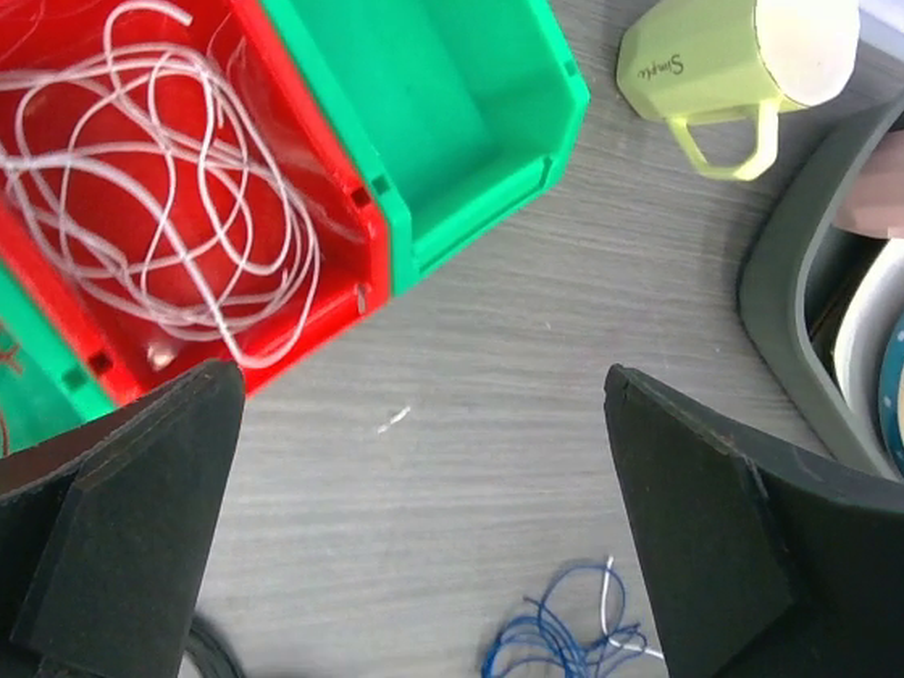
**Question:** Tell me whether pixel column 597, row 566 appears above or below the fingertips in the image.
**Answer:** Below.

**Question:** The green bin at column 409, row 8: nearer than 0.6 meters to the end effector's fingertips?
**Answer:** Yep.

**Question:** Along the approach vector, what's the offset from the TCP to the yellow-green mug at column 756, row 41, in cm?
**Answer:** 20.2 centimeters.

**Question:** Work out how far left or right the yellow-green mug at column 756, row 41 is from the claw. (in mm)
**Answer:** 158 millimeters to the right.

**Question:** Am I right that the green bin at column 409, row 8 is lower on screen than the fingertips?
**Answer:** Nope.

